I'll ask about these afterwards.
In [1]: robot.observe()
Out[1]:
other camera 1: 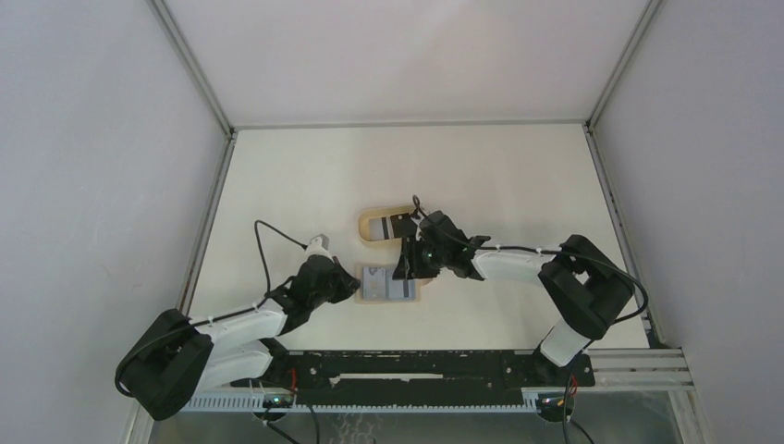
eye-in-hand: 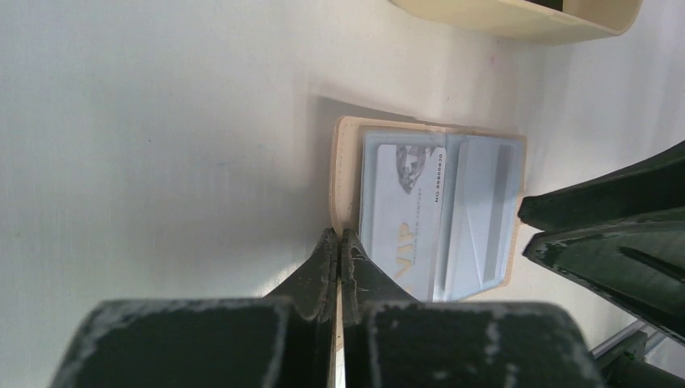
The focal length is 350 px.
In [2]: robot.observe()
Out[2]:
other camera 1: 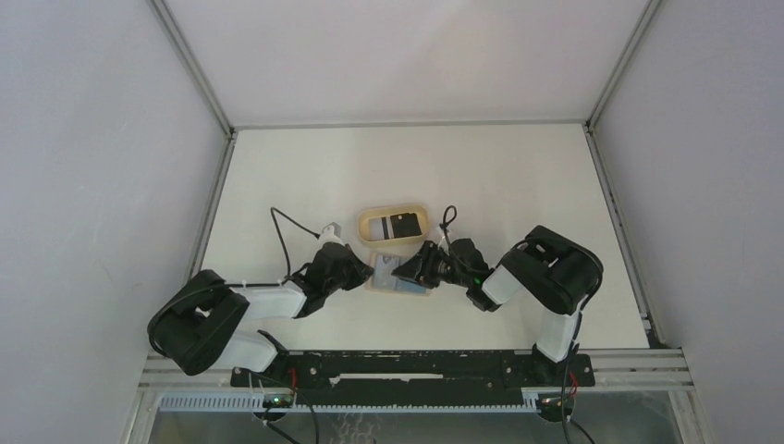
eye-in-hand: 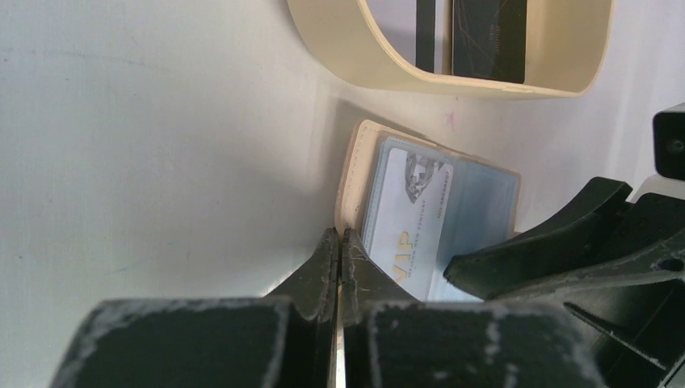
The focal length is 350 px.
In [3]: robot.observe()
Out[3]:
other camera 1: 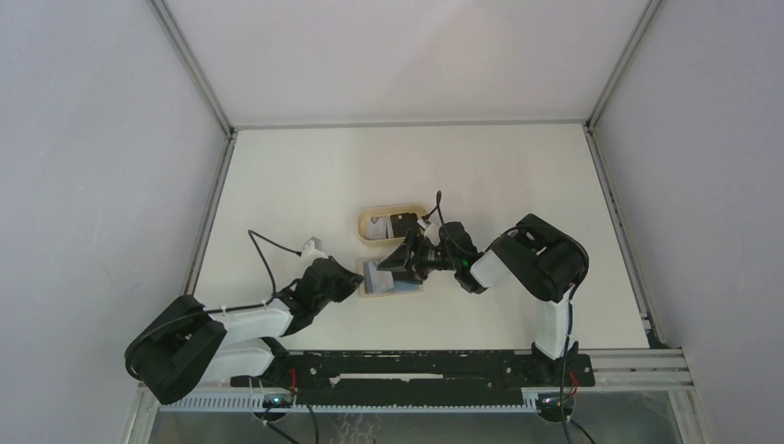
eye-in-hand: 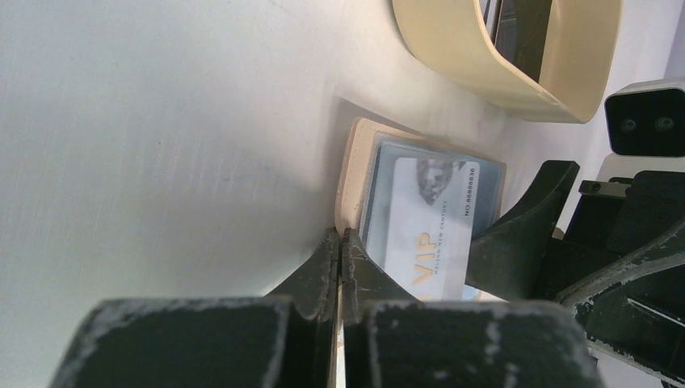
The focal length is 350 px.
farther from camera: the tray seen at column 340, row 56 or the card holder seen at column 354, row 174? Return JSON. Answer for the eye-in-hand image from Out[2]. {"estimate": "card holder"}
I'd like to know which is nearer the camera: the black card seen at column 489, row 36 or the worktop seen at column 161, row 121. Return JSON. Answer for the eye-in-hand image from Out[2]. {"estimate": "worktop"}
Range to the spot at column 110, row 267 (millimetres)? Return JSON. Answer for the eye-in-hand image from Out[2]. {"estimate_mm": 103}
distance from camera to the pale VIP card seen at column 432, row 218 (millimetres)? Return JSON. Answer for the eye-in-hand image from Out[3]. {"estimate_mm": 157}
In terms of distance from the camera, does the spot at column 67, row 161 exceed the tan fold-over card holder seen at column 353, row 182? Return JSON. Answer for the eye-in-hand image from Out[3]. {"estimate": false}
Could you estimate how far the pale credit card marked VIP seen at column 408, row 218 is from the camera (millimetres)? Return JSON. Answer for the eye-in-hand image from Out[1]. {"estimate_mm": 162}
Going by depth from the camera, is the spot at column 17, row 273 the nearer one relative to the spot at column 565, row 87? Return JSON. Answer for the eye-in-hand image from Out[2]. {"estimate": true}
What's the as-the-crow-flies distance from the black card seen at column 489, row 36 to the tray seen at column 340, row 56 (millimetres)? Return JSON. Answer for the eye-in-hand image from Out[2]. {"estimate_mm": 116}
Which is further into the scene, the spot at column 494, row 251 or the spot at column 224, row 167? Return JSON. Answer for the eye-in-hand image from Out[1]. {"estimate": "spot at column 494, row 251"}
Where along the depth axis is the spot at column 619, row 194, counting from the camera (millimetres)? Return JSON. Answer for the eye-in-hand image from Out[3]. {"estimate_mm": 206}
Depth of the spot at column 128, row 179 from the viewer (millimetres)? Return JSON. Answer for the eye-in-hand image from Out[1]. {"estimate_mm": 107}
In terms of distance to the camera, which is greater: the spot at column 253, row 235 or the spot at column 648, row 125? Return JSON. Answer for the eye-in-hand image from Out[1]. {"estimate": "spot at column 648, row 125"}
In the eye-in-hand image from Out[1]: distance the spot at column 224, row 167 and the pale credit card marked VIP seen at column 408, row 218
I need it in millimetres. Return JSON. {"estimate_mm": 85}
